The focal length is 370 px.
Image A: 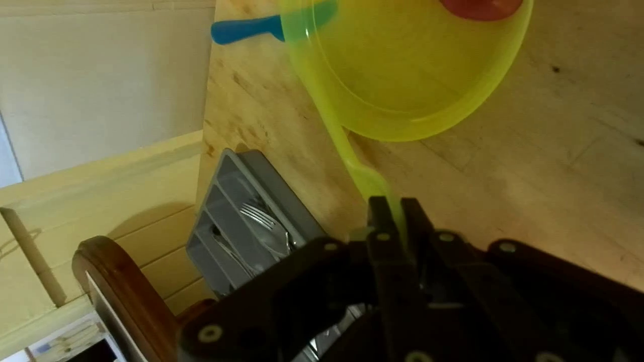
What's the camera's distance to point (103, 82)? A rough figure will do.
Roughly 1.69 m from the viewpoint.
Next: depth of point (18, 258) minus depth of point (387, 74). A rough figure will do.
Close to 0.36 m.
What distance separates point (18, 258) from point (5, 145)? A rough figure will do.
roughly 1.24 m
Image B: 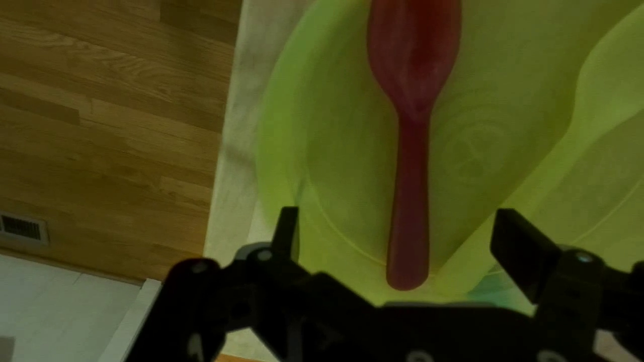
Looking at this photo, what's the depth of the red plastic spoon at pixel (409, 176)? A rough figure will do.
0.16 m or so.
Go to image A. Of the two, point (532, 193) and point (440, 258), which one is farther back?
The more distant is point (532, 193).
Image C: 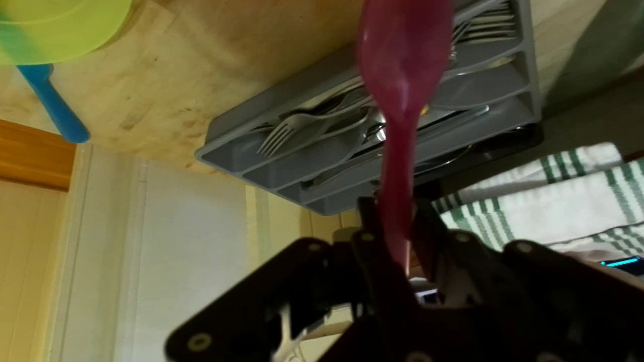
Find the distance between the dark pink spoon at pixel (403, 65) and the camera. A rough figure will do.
Depth: 0.14 m.
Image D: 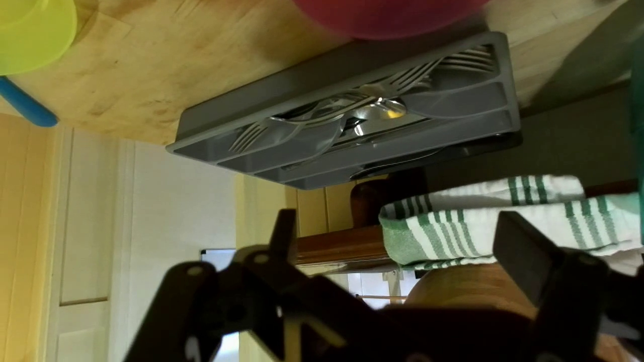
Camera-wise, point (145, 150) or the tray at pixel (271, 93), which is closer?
The closer one is the tray at pixel (271, 93).
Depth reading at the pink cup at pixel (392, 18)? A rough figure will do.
That's 0.13 m.
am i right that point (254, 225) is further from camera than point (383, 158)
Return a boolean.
true
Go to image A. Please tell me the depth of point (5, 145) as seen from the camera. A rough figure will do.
That's 1.55 m.
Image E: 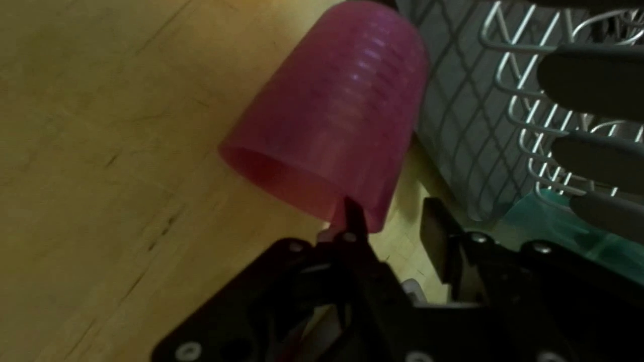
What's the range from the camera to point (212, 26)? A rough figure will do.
It's 0.15 m away.
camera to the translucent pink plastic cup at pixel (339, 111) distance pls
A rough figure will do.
That's 0.14 m.
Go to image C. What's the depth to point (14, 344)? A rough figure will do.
It's roughly 2.01 m from the lens.
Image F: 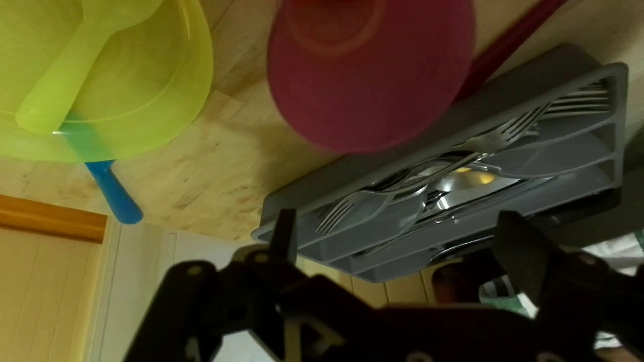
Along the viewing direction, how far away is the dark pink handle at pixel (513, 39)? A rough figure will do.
Around 0.24 m.
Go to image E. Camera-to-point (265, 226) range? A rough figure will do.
0.20 m or so.
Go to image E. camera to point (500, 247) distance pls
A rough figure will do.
It's roughly 0.12 m from the lens.
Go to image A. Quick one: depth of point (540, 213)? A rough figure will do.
Somewhere near 0.25 m.
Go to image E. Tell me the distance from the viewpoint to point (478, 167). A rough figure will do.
I'd say 0.29 m.
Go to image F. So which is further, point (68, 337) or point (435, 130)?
Looks like point (68, 337).
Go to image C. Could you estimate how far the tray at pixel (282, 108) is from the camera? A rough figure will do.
The camera is 0.32 m from the tray at pixel (282, 108).
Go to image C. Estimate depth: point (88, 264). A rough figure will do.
Approximately 1.51 m.
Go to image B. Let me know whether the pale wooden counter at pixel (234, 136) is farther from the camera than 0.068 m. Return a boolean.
true
